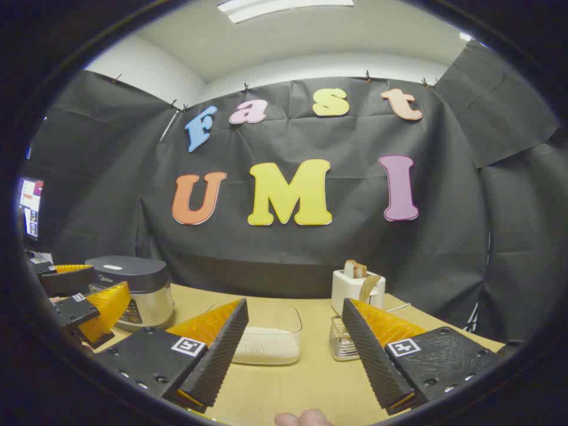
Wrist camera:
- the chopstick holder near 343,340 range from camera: 28.3 centimetres
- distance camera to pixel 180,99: 124.4 centimetres
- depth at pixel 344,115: 86.0 centimetres
